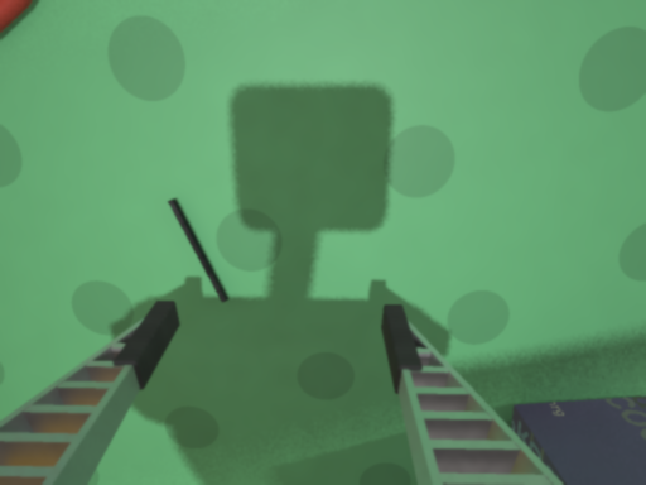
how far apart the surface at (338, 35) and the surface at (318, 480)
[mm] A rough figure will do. 166 mm
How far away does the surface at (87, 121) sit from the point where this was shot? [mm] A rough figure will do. 104 mm.
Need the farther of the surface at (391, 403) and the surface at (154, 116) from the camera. The surface at (391, 403) lies farther out.
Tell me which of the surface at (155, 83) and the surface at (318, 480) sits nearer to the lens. The surface at (155, 83) is closer.
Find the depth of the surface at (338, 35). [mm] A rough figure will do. 97 mm or so.
